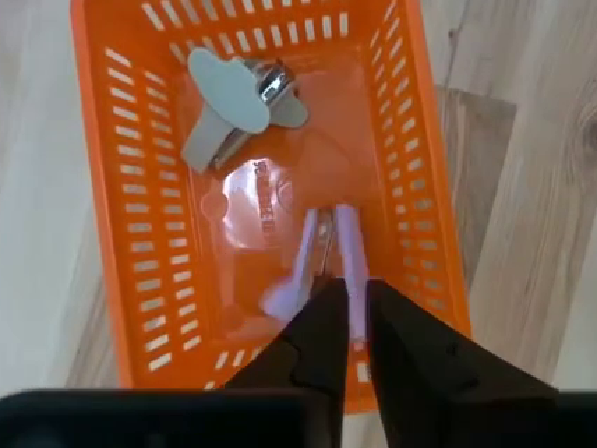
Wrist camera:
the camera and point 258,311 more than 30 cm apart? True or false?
false
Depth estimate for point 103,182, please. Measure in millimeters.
around 151 mm
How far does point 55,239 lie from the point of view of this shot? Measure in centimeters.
around 21.2 cm
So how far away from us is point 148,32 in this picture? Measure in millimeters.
around 170 mm
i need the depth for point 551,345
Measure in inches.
around 7.5 in
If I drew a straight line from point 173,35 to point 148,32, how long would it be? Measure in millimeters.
around 10 mm
